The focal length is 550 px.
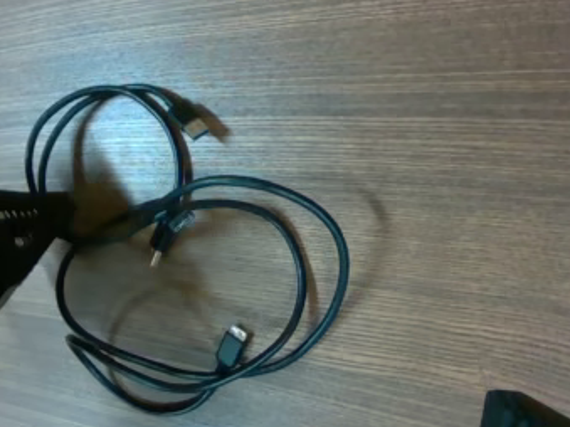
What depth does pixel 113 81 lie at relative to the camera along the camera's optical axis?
0.39m

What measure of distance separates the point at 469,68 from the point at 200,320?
0.739 ft

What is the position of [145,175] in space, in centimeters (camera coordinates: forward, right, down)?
(37.9, -9.9, -2.7)

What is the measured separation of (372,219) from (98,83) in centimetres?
22.4

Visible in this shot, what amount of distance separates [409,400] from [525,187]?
13.4 centimetres

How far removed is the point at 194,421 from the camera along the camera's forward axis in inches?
14.53

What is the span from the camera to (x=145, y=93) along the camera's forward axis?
37.6 cm

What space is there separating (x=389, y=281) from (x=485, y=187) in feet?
0.24

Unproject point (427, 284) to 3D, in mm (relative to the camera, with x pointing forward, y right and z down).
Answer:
(315, 79, 40)

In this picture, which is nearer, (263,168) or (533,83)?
(533,83)

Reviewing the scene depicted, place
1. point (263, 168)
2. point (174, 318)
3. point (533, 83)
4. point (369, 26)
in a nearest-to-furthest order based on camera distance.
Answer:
1. point (533, 83)
2. point (369, 26)
3. point (263, 168)
4. point (174, 318)

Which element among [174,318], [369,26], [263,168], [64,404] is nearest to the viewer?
[369,26]

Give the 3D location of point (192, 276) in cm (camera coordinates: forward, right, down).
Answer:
(36.7, -6.4, 4.3)

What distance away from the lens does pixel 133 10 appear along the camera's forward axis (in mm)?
380

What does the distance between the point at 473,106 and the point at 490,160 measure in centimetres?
3.0

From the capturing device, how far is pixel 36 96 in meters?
0.41

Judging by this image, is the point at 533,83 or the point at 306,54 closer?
the point at 533,83

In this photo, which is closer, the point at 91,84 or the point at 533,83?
the point at 533,83

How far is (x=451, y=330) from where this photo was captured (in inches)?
12.27

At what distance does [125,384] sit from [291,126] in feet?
0.72

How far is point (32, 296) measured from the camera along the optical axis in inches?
16.46

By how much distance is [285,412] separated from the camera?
346 millimetres

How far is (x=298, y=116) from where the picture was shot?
0.34 metres
